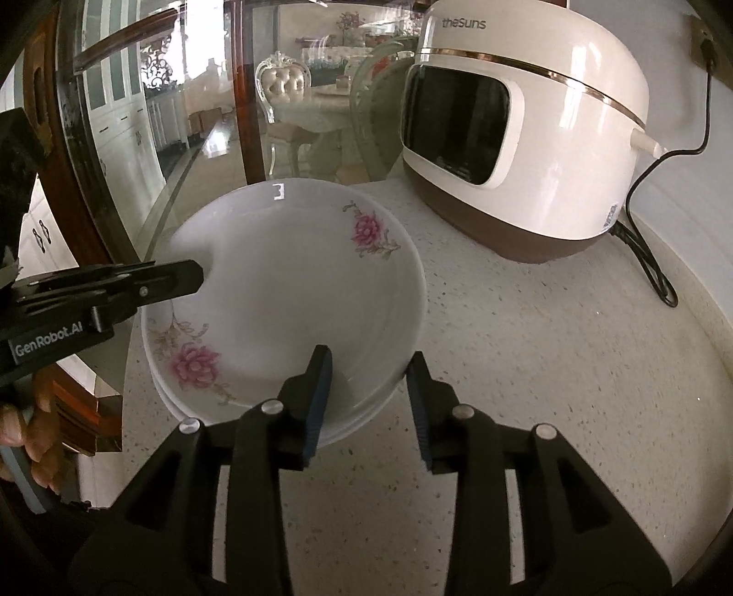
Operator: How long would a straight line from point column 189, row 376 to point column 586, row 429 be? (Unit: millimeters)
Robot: 233 mm
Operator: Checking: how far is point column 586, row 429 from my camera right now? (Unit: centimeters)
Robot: 12.0 cm
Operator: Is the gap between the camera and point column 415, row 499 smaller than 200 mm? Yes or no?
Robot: Yes
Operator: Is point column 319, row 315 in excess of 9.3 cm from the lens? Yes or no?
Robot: Yes
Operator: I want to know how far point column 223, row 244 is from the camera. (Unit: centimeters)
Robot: 16.6 cm
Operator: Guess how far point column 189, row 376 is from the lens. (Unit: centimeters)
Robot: 12.0 cm
